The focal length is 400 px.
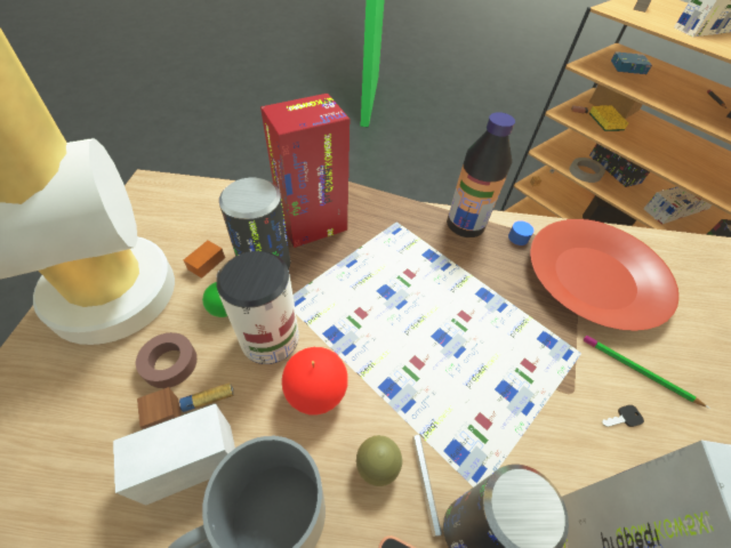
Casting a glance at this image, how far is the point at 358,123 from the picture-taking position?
208.9 centimetres

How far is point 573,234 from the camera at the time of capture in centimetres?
57.6

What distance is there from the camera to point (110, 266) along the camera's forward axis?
1.363 ft

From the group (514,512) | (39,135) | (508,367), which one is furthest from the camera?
(508,367)

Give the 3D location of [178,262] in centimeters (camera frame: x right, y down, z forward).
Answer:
(-24.7, -1.6, 52.3)

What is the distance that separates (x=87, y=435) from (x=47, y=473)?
0.04 m

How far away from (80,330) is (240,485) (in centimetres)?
24.0

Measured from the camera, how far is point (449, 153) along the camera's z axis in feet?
6.45

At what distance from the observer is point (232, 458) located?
30.1 cm

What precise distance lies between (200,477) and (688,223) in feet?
4.99

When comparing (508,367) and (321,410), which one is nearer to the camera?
(321,410)

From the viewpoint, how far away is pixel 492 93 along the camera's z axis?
2.37 metres

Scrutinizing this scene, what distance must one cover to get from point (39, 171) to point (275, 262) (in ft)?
0.66

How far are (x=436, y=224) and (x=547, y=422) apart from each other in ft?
0.99

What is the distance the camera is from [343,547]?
0.34 m

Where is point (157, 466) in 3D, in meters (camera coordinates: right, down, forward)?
(-0.167, 0.154, 0.317)

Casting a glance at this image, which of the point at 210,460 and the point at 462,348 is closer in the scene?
the point at 210,460

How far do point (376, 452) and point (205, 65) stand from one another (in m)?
2.68

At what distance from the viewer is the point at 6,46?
28.9cm

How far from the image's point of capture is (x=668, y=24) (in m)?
1.05

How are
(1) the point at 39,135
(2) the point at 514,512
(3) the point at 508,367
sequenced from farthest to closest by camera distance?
1. (3) the point at 508,367
2. (1) the point at 39,135
3. (2) the point at 514,512

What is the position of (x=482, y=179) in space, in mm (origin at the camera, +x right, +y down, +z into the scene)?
(147, -119, 497)
